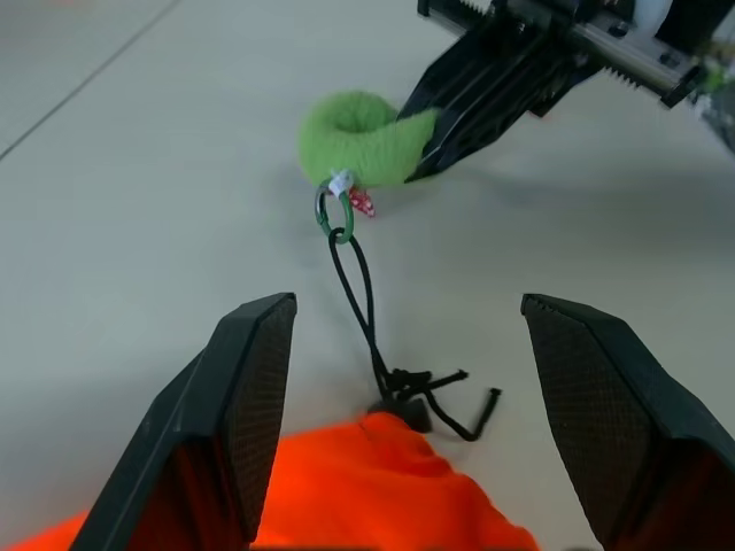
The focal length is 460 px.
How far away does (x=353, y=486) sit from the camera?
11.1 cm

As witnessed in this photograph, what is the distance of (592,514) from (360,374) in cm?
8.7

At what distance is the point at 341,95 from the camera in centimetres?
18.1

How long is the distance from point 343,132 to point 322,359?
0.270 feet

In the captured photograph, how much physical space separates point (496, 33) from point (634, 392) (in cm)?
14.9

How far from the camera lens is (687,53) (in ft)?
0.505

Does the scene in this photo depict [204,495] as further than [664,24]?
No

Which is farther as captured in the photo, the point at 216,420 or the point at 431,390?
the point at 431,390

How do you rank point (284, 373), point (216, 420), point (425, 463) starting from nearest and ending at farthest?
point (216, 420)
point (284, 373)
point (425, 463)

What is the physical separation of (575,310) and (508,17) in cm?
13.0

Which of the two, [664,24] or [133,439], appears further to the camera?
[664,24]

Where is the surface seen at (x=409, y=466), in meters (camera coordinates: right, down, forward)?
(0.011, 0.050, 0.118)

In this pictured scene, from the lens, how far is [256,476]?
2.88 inches

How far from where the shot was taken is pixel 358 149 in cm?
15.7

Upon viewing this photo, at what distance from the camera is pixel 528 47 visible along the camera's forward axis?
161 millimetres

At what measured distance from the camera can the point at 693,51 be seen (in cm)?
15.5

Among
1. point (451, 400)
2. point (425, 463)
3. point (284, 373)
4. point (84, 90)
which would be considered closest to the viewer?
point (284, 373)

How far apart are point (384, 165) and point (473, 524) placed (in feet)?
0.367

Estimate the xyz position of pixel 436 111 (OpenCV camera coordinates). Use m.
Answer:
(0.025, -0.060, 0.163)

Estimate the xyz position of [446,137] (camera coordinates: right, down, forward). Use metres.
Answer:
(0.028, -0.050, 0.162)

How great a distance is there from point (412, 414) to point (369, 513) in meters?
0.041

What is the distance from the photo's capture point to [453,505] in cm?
10.6

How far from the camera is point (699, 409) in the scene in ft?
0.204
